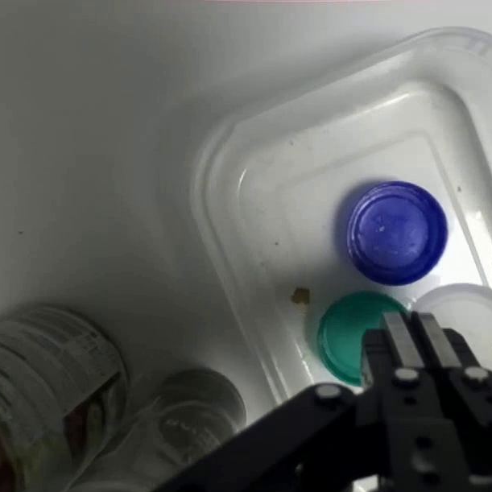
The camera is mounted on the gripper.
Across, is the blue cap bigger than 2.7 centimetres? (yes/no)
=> Yes.
